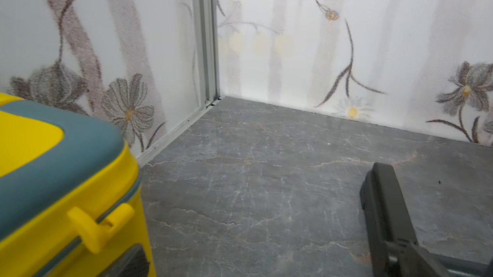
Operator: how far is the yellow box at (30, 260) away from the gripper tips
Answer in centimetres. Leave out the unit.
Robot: 8.0
